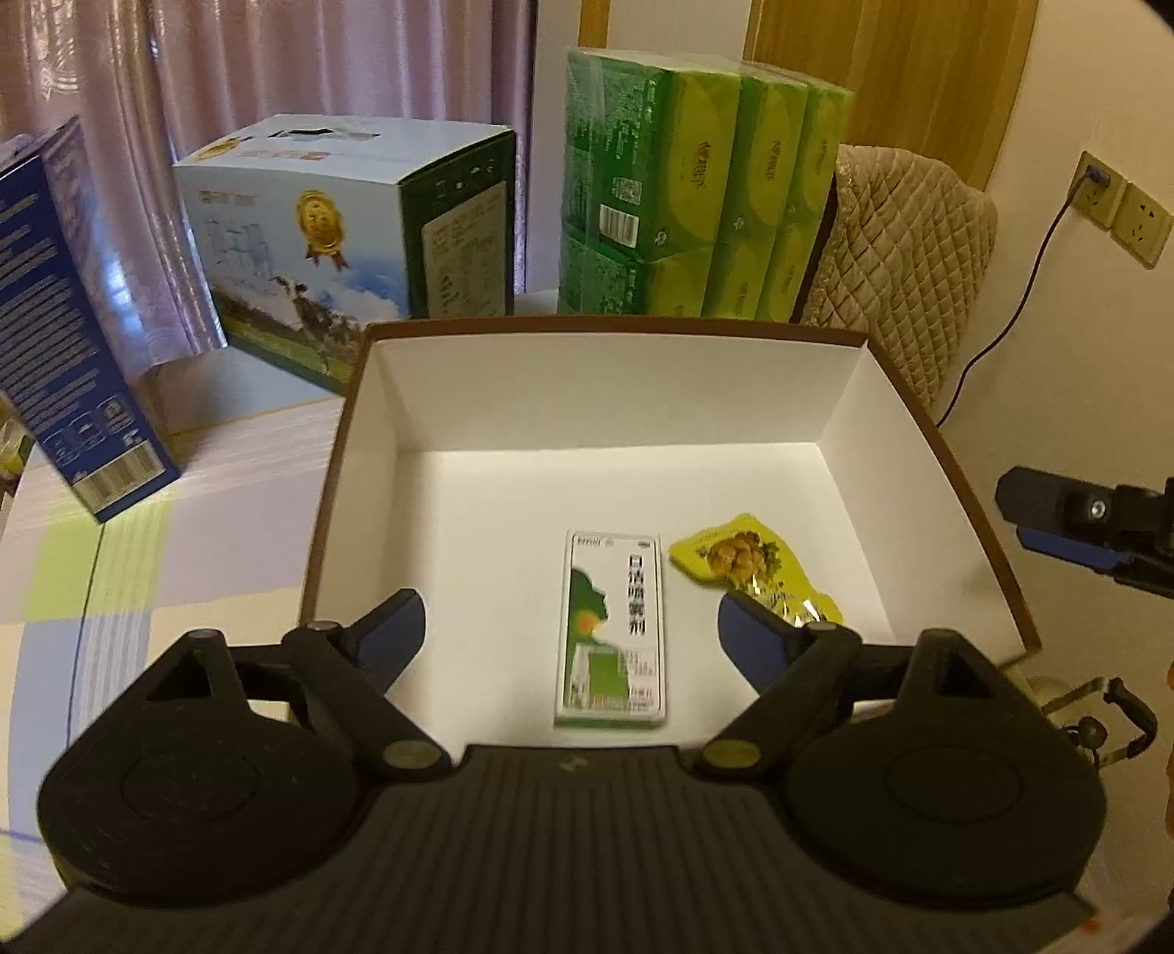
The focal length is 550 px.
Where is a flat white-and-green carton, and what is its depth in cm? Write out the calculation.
Location: (613, 632)
Edge pixels: (562, 628), (663, 628)
Span in the image = 663 - 562 = 101 px
Physical span ~ 5.5 cm
Depth = focal length * physical span / span in the image = 550 * 5.5 / 101 = 30.0 cm
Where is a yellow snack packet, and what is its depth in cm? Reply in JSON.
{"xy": [742, 562], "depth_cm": 33.1}
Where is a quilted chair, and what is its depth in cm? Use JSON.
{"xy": [903, 243], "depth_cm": 55.0}
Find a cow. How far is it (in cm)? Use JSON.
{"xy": [321, 323], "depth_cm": 36.5}
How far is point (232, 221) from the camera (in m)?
0.328
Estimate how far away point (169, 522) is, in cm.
32.7
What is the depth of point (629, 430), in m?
0.393
